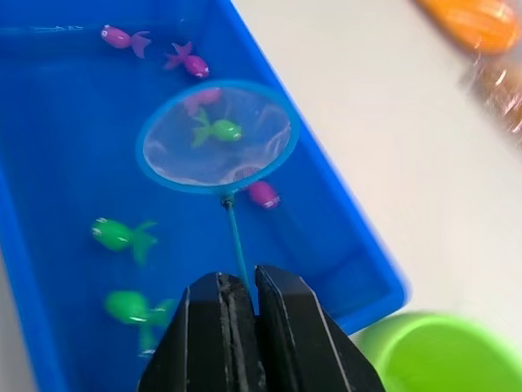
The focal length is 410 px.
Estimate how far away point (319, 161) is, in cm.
24.2
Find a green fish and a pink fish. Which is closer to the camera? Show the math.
Green fish: at (114, 235), depth ≈ 22.6 cm
Pink fish: at (114, 36), depth ≈ 29.5 cm
Depths: 22.6 < 29.5
Answer: green fish
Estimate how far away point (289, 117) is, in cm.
19.2
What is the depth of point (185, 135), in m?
0.213
